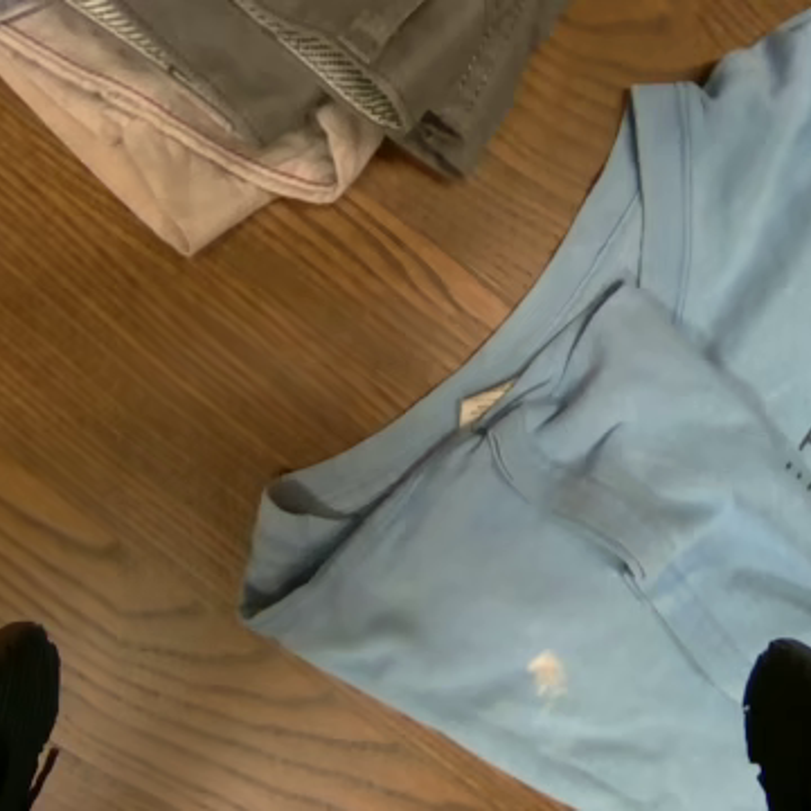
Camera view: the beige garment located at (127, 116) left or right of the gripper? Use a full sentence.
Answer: Relative to the gripper, the beige garment located at (127, 116) is on the left.
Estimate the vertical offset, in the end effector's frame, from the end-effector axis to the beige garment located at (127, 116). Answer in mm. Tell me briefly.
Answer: It's 52 millimeters up in the gripper's frame.
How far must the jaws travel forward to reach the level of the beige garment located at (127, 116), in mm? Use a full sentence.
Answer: In the gripper's forward direction, the gap from the tips to the beige garment located at (127, 116) measures 195 millimeters.
